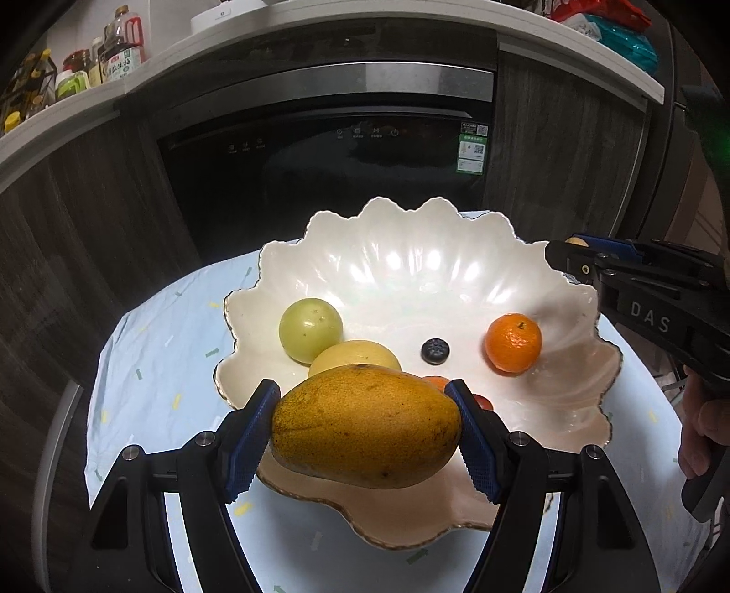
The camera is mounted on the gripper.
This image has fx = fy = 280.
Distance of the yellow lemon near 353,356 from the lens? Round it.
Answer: 16 cm
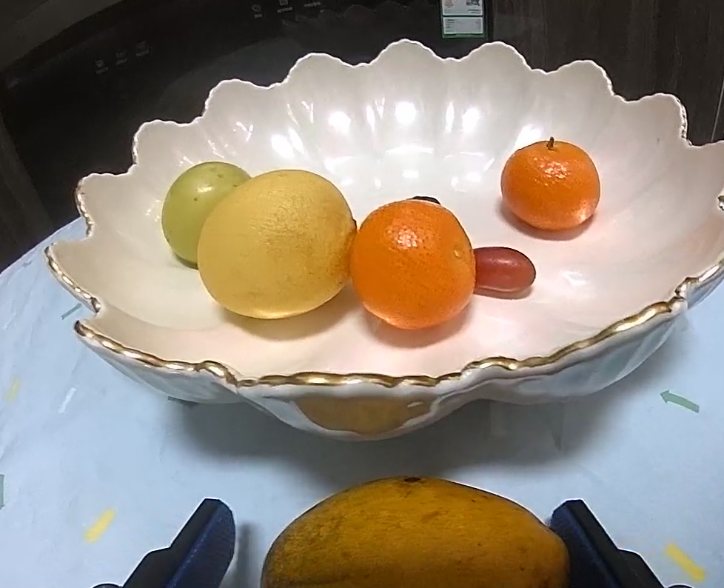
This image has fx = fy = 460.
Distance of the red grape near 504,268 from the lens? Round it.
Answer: 17 cm
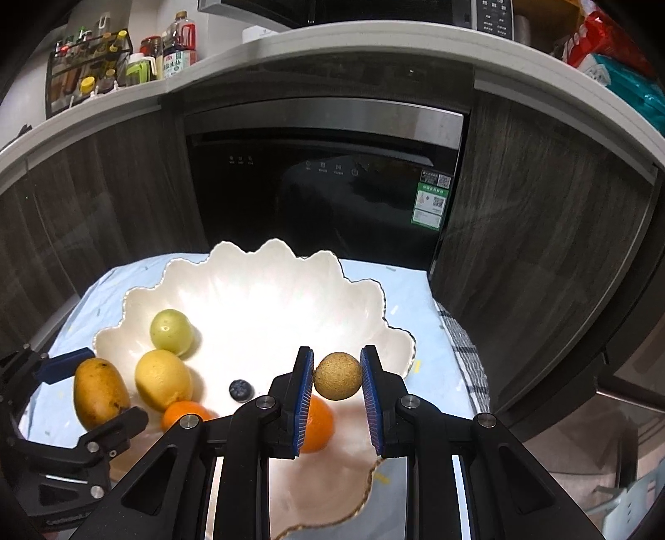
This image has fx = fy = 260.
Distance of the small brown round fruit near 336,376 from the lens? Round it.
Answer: 10 cm
